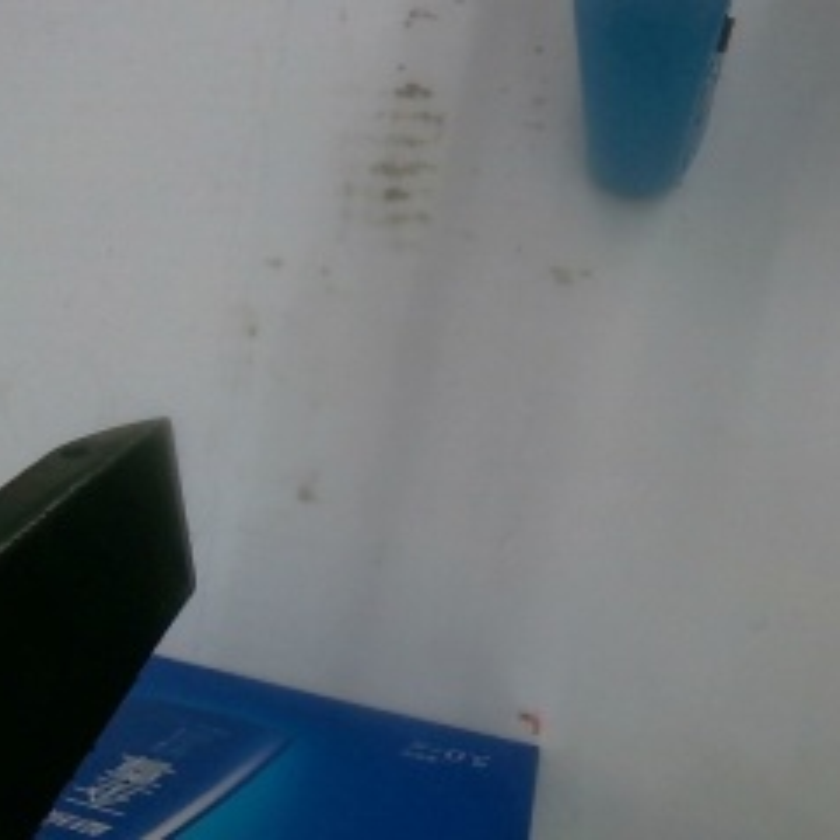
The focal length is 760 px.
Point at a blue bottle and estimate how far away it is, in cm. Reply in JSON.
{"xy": [652, 43], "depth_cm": 21.5}
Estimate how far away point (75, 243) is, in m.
0.346
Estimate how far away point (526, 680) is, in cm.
31.9
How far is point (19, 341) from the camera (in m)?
0.349
